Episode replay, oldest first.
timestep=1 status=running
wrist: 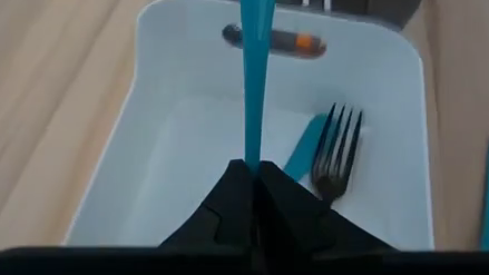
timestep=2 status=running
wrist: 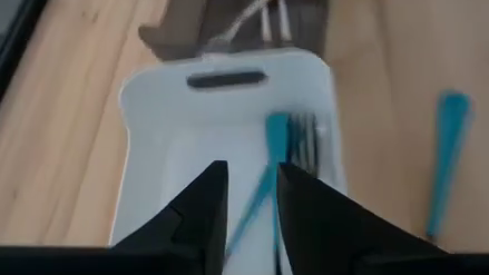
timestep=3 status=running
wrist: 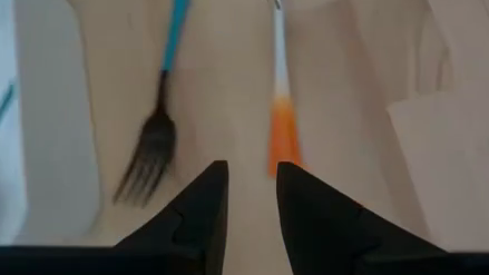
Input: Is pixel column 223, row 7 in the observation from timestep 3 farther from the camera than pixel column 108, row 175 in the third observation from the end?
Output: Yes
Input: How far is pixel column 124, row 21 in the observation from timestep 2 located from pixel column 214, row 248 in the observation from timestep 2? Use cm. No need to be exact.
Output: Approximately 38 centimeters
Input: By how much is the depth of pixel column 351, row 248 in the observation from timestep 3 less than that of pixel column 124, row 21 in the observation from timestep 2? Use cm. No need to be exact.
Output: 33 centimeters
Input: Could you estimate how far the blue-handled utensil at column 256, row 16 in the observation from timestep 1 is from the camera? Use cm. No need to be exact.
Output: Approximately 10 centimeters
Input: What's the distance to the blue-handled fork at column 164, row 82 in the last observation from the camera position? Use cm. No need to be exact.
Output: Approximately 25 centimeters
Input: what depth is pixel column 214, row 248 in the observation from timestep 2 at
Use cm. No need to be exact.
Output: Approximately 7 centimeters
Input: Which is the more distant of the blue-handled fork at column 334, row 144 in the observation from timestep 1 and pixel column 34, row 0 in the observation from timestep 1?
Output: Pixel column 34, row 0 in the observation from timestep 1
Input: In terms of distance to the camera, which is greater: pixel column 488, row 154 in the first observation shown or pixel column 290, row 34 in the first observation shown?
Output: Pixel column 488, row 154 in the first observation shown
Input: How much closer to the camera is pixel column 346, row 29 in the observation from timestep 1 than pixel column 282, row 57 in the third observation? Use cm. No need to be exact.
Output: 5 centimeters
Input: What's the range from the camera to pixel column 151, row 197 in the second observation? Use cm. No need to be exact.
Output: Approximately 27 centimeters
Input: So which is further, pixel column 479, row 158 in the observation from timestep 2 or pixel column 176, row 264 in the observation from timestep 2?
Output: Pixel column 479, row 158 in the observation from timestep 2
